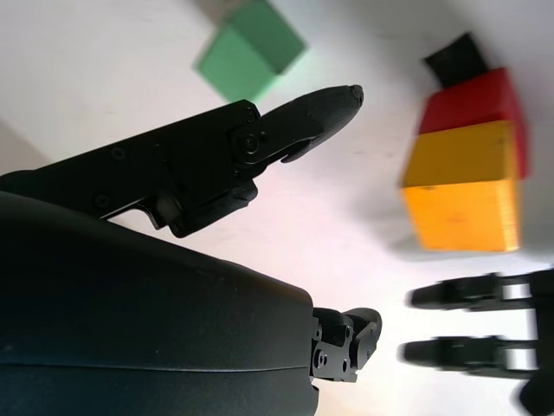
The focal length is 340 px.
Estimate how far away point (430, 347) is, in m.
0.262
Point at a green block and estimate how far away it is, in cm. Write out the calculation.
Location: (253, 49)
Opposite edges: (215, 88), (281, 18)
Size in the image = √((281 − 215)² + (88 − 18)²) = 96 px
Actual size ≈ 6.5 cm
Depth = focal length × actual size / size in the image = 340 × 6.5 / 96 = 23.0 cm
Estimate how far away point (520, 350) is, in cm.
23.0
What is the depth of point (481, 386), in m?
0.507
